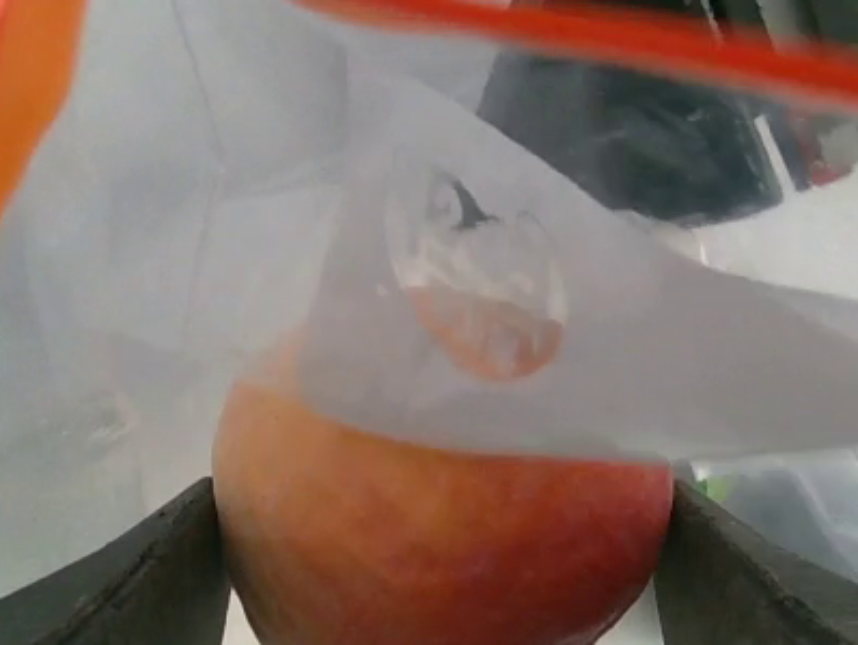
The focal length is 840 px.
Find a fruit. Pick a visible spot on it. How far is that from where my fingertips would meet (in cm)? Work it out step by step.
Where the fingertips would meet: at (444, 503), depth: about 14.9 cm
Fruit: at (430, 589), depth: about 10.4 cm
Ahead = object depth - fingertip depth = 10.4 - 14.9 = -4.5 cm
Right of the fingertips: about -0.1 cm
Down from the fingertips: about 0.5 cm
Total distance = sqrt(ahead^2 + right^2 + down^2) = sqrt((-4.5)^2 + (-0.1)^2 + 0.5^2) = 4.5 cm
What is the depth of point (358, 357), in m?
0.114
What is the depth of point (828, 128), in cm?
15.0
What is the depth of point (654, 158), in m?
0.168
